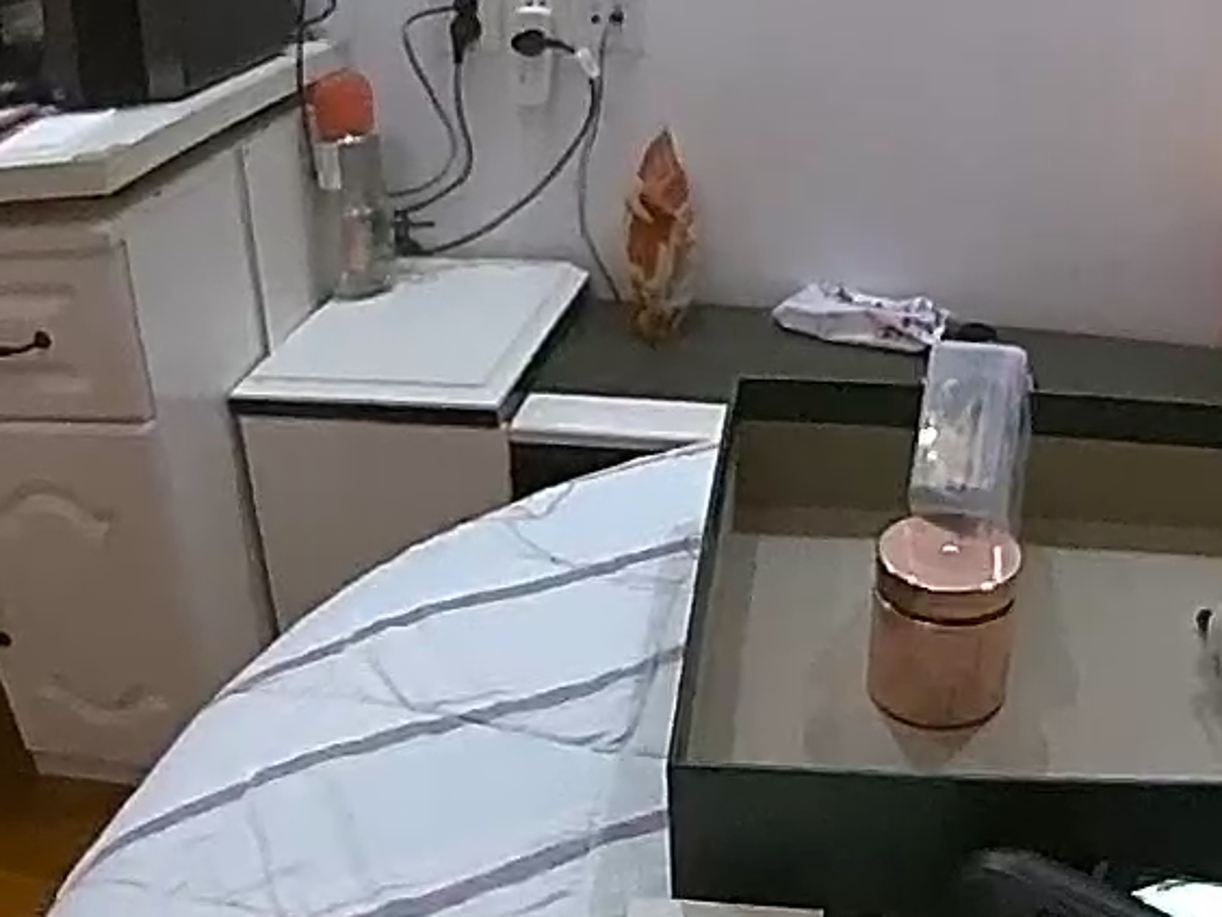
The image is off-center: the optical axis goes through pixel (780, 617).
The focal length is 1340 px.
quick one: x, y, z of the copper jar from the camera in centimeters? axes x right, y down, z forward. (5.5, -0.4, 39.7)
